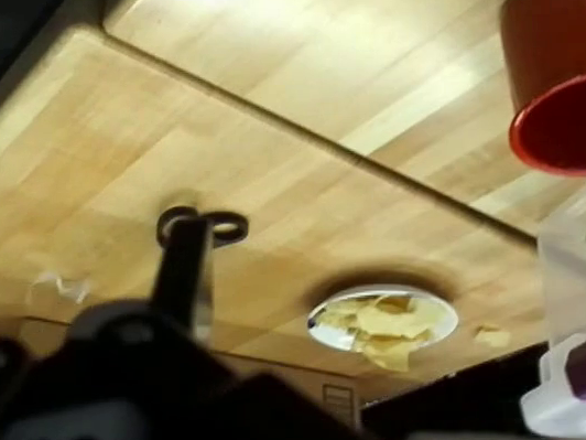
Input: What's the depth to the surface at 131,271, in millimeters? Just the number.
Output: 713
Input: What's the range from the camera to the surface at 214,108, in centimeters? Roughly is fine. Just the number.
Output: 51
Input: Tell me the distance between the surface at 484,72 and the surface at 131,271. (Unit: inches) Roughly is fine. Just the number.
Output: 15
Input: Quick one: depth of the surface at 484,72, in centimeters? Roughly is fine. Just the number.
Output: 48
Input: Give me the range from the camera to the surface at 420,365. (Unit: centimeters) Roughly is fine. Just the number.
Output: 89
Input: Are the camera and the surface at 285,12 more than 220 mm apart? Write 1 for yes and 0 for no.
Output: 1
